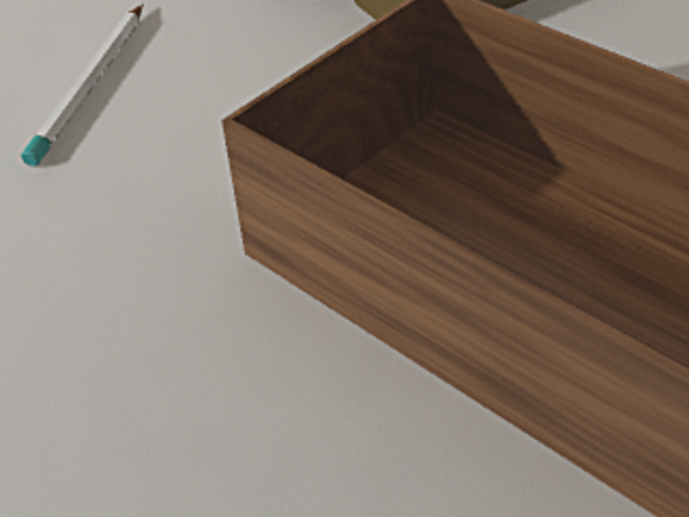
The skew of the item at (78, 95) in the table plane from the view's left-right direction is 76 deg.
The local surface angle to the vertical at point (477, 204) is 90 deg.
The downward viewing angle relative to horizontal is 44 deg.
